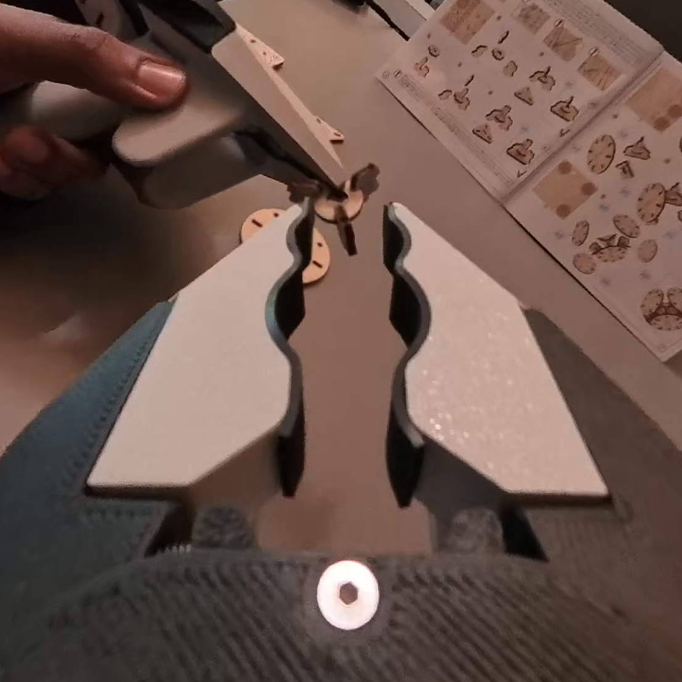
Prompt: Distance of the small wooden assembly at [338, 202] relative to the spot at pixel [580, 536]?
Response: 12.6 centimeters

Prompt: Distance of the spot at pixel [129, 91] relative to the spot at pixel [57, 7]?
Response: 9.7 centimeters

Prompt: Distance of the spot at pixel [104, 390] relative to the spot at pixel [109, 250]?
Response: 16.8 centimeters

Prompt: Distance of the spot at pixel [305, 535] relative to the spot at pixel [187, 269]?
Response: 12.7 centimeters

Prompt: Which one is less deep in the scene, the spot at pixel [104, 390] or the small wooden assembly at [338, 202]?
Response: The spot at pixel [104, 390]

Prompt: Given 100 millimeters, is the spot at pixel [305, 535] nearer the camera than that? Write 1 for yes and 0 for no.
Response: 0

